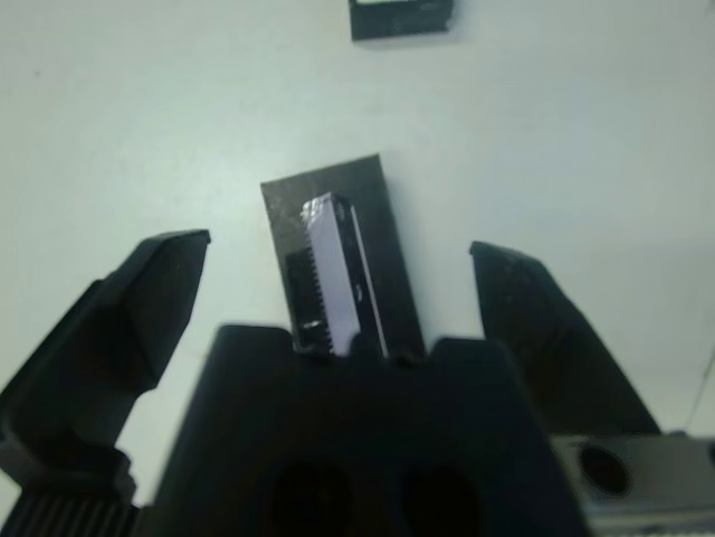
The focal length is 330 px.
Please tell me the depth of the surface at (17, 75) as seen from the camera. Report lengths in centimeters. 20.0 cm
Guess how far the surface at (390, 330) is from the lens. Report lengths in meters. 0.143 m
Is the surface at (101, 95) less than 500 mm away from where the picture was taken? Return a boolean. true
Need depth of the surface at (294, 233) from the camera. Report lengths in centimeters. 15.1 cm
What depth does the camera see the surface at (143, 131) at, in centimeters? 19.0 cm
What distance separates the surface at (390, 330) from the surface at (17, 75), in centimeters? 27.7 cm
